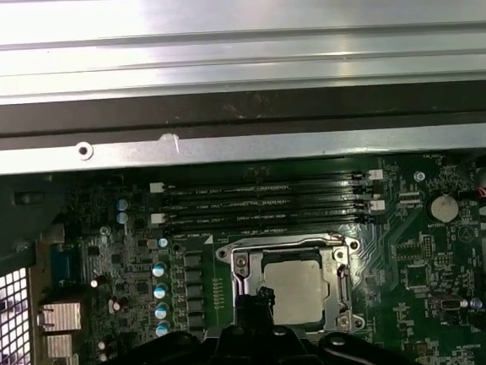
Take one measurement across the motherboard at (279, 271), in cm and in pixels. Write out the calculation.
Physical size ≈ 30.5 cm
Edge pixels: (52, 282), (481, 263)
Size in the image = sqrt((481 - 52)^2 + (282 - 263)^2) = 429 px
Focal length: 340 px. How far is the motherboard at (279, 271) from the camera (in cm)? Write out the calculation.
Distance = focal length * physical size / size in the image = 340 * 30.5 / 429 = 24.2 cm
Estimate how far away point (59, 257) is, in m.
0.228
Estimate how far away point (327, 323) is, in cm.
23.2
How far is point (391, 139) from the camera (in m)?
0.091
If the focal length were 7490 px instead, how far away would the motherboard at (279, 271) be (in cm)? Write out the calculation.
Distance = focal length * physical size / size in the image = 7490 * 30.5 / 429 = 532.5 cm
